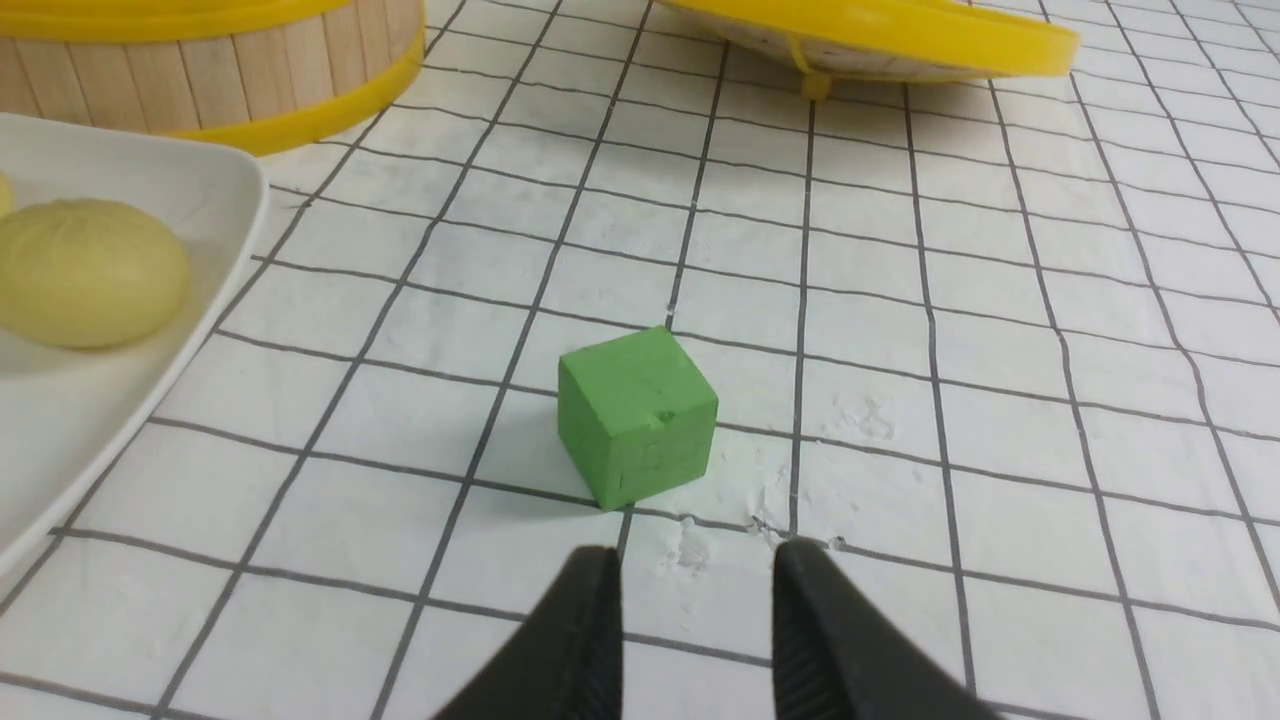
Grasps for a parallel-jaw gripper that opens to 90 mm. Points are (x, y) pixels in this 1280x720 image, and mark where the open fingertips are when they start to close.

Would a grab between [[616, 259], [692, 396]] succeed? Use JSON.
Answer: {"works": false, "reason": "finger_hits_object"}

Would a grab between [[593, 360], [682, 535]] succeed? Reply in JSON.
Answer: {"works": true}

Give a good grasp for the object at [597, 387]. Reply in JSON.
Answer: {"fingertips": [[524, 383], [701, 533]]}

